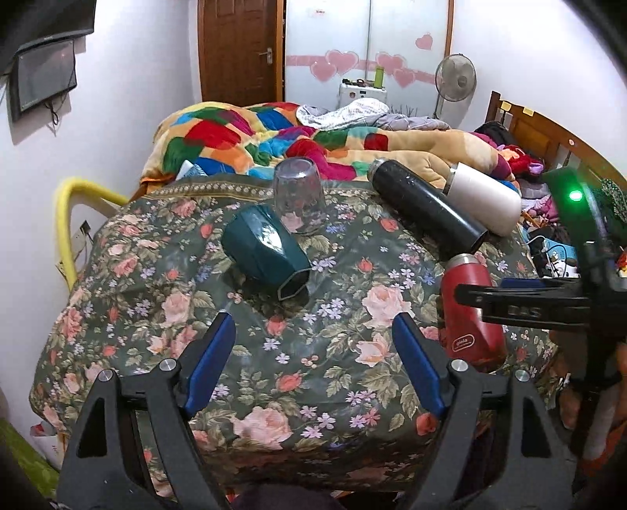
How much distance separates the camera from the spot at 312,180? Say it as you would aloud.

twenty-nine centimetres

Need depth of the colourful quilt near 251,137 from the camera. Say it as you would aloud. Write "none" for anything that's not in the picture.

seventy-two centimetres

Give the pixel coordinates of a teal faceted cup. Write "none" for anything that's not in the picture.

267,251

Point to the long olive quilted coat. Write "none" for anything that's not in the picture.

none

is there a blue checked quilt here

no

